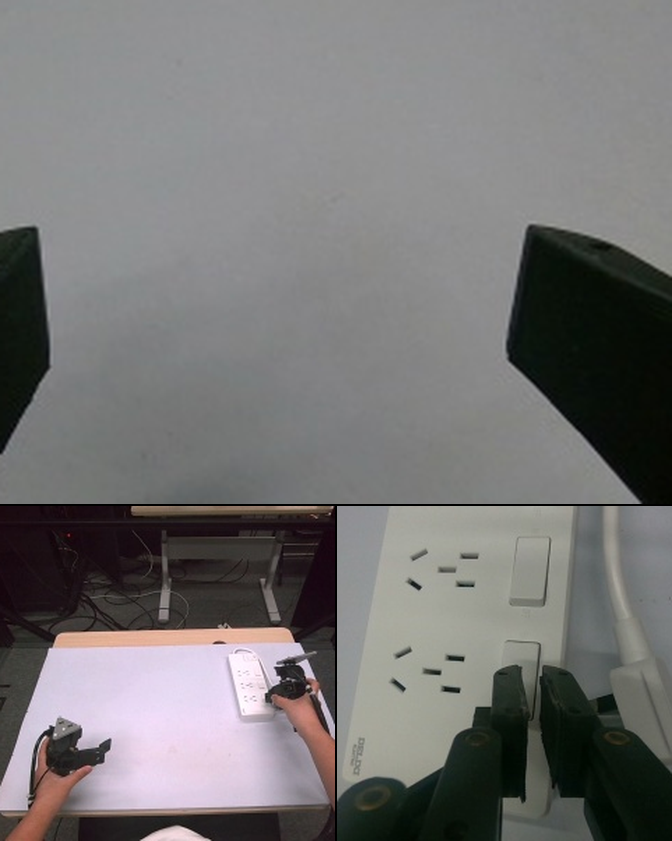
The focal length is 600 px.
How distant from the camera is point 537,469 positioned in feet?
0.527

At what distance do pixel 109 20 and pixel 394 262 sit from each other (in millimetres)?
138

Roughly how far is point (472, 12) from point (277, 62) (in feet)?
0.319

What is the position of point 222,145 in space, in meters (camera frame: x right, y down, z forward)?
(-0.038, -0.035, 0.194)

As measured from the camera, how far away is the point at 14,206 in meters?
0.162

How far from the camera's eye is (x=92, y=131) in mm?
184

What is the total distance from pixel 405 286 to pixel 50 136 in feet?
0.390

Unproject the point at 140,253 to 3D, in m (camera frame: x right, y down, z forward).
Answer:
(-0.056, 0.000, 0.164)

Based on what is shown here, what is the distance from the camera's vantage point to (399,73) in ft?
0.774

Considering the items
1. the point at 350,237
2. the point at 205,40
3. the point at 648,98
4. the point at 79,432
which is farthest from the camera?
the point at 648,98

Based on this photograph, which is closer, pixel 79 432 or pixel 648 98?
pixel 79 432

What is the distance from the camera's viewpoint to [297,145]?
20.2cm

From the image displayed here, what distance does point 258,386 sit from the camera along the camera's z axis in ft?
0.500

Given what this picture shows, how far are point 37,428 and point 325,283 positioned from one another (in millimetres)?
85

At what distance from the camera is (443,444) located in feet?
0.517

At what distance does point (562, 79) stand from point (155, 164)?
16.9cm

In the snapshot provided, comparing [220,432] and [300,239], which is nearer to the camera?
[220,432]

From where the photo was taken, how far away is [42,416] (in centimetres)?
13.4

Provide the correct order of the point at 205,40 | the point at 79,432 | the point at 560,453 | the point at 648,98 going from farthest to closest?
the point at 648,98 > the point at 205,40 > the point at 560,453 > the point at 79,432

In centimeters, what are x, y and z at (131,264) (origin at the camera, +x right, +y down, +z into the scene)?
(-5.7, 0.3, 16.2)

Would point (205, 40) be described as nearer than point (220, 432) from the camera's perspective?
No

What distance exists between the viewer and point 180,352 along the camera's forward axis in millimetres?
152

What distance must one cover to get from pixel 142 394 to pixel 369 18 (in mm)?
181
